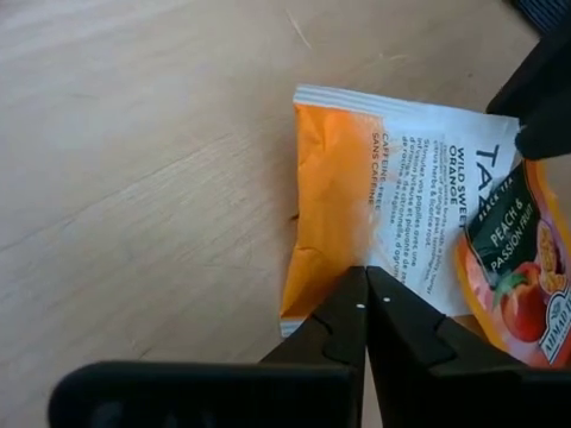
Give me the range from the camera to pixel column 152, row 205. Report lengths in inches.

3 inches

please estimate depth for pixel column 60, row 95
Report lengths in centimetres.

7 centimetres

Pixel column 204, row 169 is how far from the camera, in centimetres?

8 centimetres

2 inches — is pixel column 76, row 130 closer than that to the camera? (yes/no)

no

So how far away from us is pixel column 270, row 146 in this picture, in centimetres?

9 centimetres

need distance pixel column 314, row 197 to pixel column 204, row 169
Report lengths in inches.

1 inch

